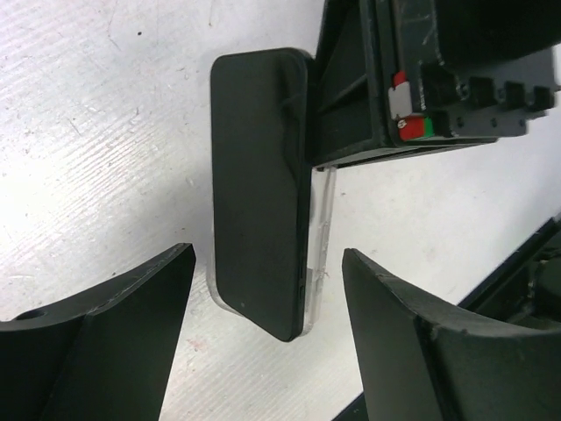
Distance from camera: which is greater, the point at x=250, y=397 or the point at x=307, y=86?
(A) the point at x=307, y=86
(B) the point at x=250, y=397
B
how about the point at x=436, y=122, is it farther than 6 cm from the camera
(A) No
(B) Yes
B
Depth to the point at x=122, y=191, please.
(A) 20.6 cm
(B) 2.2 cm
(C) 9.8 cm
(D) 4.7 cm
A
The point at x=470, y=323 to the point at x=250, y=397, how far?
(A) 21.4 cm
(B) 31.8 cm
A
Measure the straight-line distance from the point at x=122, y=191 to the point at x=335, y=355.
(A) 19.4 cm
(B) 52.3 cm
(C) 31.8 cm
A
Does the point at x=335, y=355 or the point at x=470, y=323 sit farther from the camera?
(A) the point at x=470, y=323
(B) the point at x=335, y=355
B
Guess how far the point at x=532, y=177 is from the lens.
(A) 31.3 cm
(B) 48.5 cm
A
